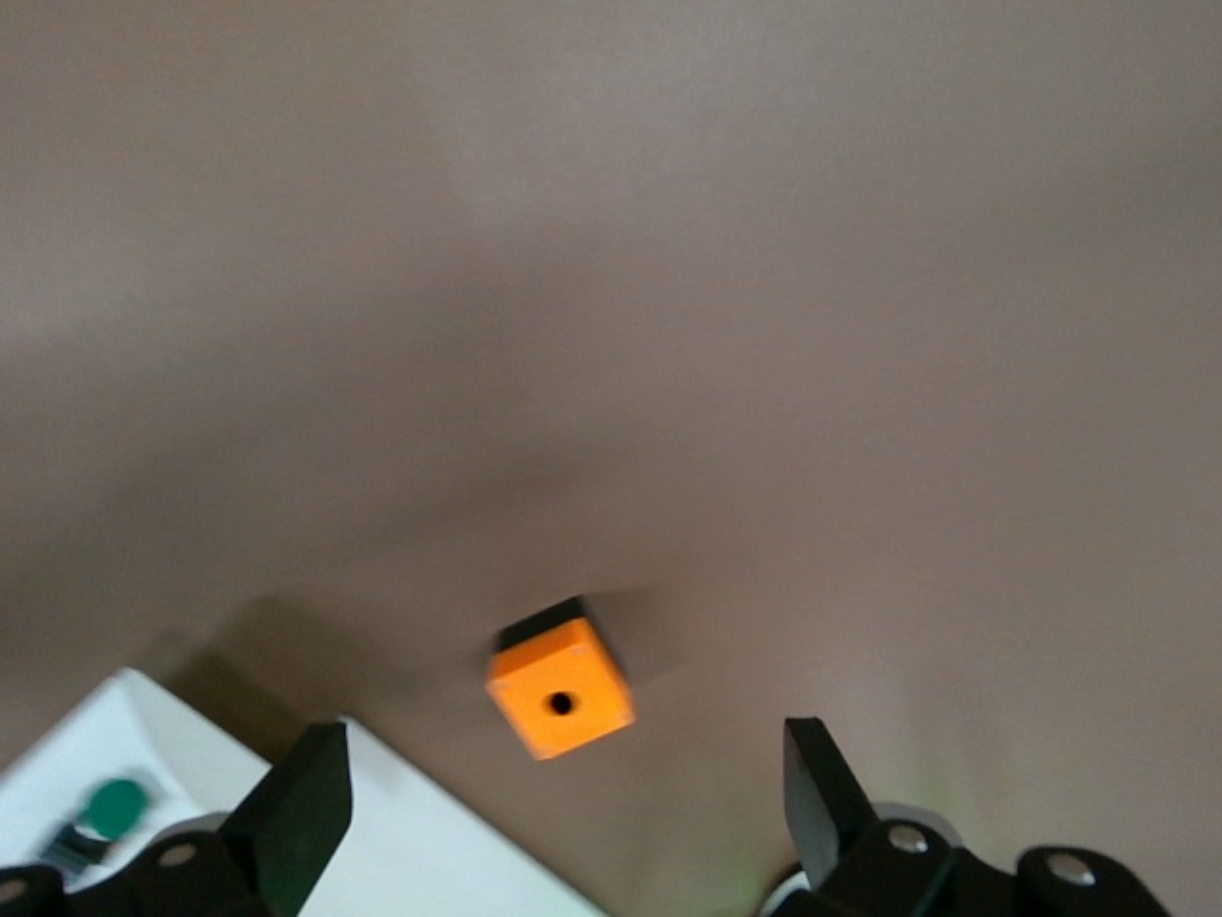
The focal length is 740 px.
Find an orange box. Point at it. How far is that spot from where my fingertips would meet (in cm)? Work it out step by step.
Where the fingertips would meet: at (567, 730), depth ≈ 16.4 cm
Orange box: at (558, 686), depth ≈ 51.1 cm
Forward = object depth - fingertip depth = 51.1 - 16.4 = 34.7 cm
Right of the fingertips ≈ -2.9 cm
Down from the fingertips ≈ 9.6 cm
Distance = sqrt(forward^2 + right^2 + down^2) = sqrt(34.7^2 + (-2.9)^2 + 9.6^2) = 36.1 cm
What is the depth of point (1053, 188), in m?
0.47
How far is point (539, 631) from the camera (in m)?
0.56
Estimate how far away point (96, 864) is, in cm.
49.9
